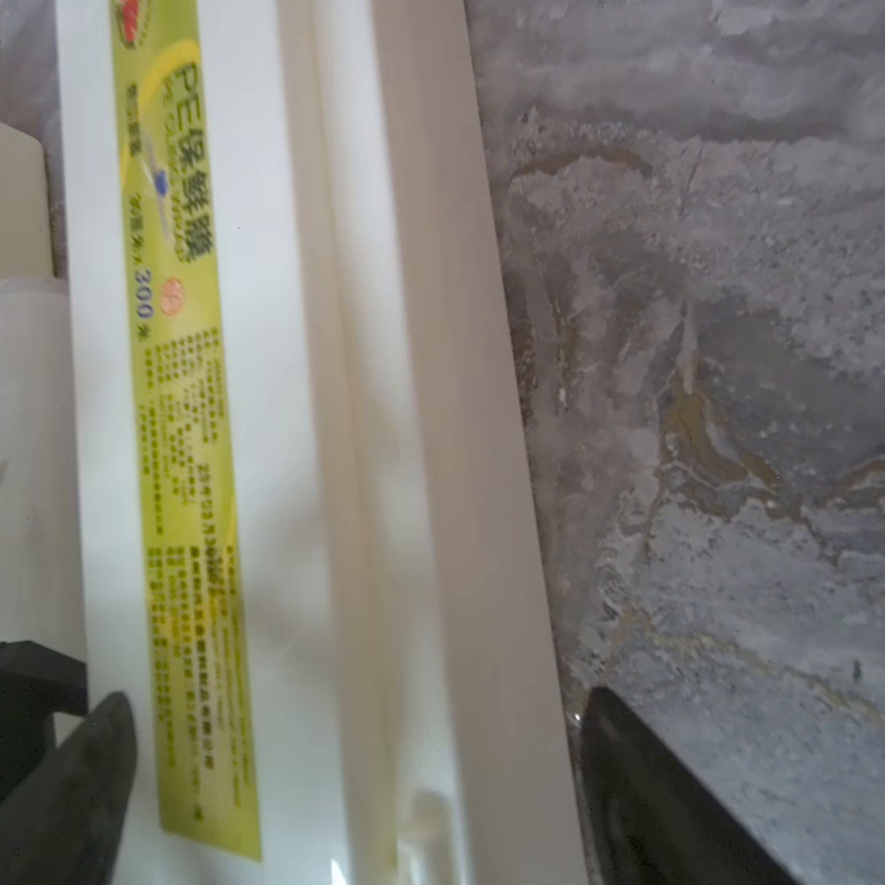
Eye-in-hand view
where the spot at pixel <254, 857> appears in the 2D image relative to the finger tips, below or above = below
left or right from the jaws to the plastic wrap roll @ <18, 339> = left
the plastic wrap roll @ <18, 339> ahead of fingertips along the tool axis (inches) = 6.2
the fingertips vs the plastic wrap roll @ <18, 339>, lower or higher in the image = lower
